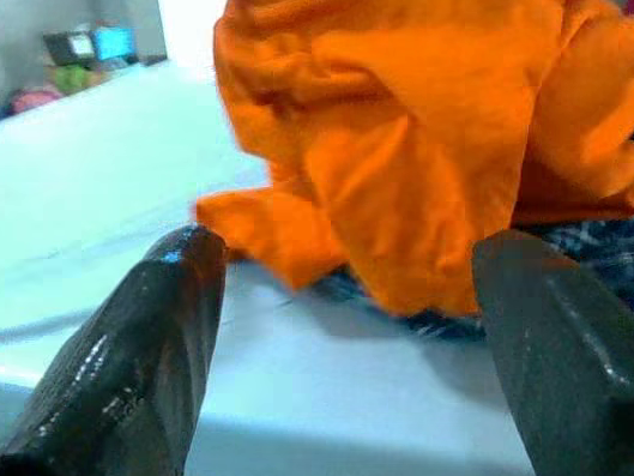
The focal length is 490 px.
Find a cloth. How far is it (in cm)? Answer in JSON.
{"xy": [429, 101], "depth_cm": 13.5}
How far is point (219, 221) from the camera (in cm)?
21.6
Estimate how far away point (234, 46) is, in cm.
19.0
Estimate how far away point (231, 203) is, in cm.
21.5
